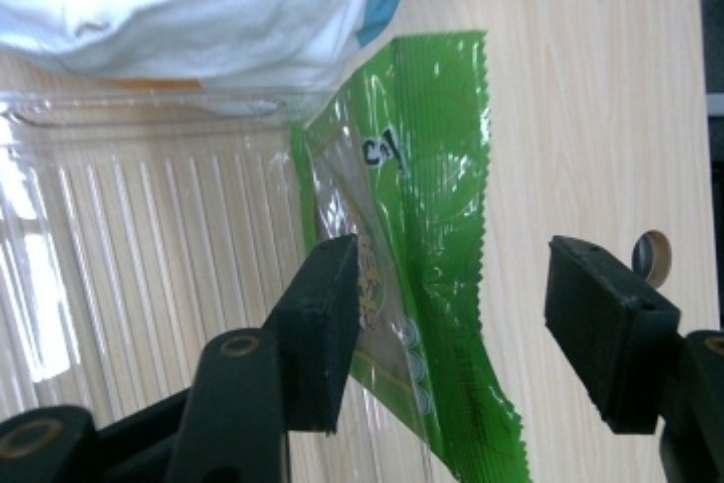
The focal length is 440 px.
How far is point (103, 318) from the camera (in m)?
0.199
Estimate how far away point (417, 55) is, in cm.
9.9
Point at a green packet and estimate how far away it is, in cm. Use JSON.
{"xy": [391, 151], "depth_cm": 10.6}
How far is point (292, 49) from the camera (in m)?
0.150
